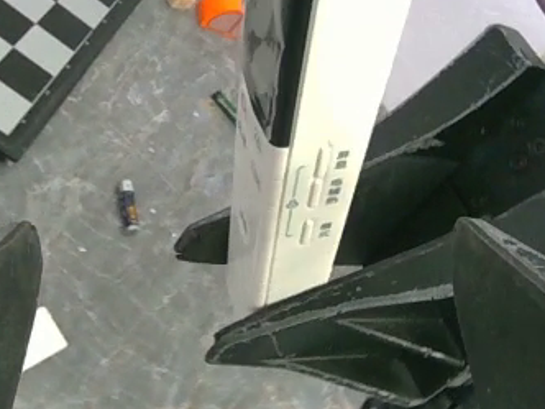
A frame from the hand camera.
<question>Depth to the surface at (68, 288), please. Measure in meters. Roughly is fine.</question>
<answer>About 0.45m from the camera.</answer>
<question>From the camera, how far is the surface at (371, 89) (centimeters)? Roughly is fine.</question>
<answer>14cm.</answer>
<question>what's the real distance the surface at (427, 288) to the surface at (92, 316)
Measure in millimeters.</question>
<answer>Approximately 308mm.</answer>
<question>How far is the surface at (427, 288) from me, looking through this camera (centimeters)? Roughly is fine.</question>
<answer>Roughly 19cm.</answer>
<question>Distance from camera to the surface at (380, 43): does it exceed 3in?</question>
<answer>yes</answer>
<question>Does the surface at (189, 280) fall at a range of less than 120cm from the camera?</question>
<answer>yes</answer>
